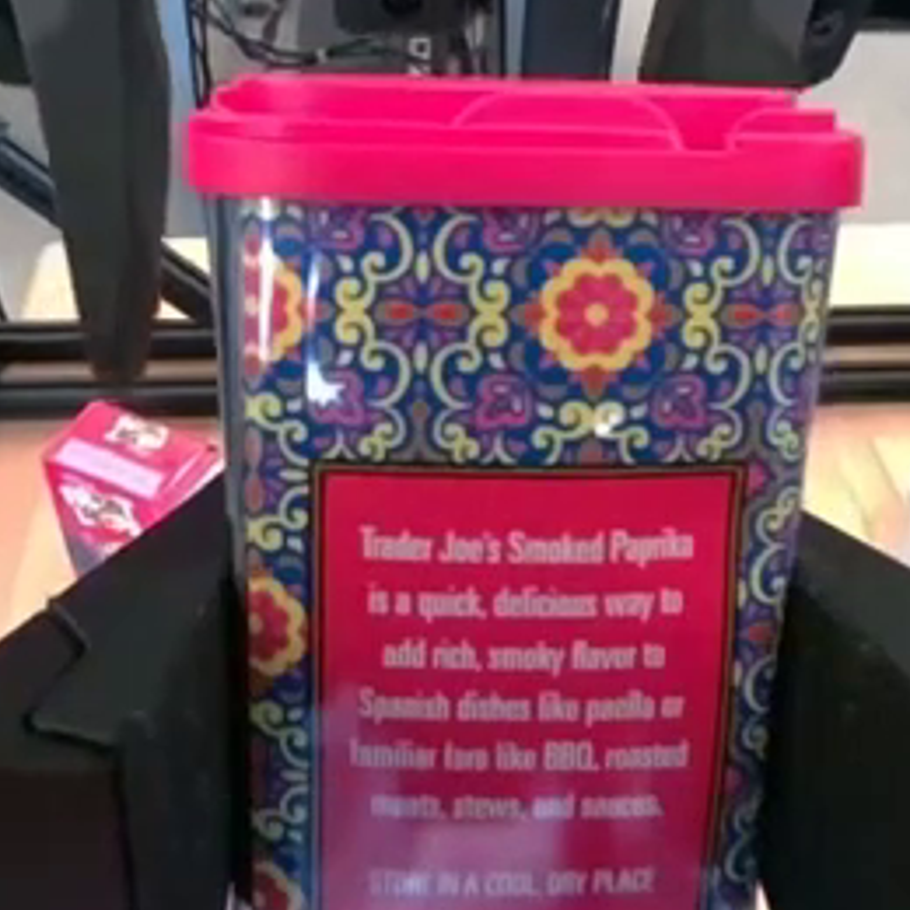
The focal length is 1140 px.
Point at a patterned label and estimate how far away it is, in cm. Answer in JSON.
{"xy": [519, 628], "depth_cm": 7.8}
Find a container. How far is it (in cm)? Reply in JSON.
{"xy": [530, 257], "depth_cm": 7.2}
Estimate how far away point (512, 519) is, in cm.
7.6
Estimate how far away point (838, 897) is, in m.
0.076
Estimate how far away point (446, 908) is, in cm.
8.1
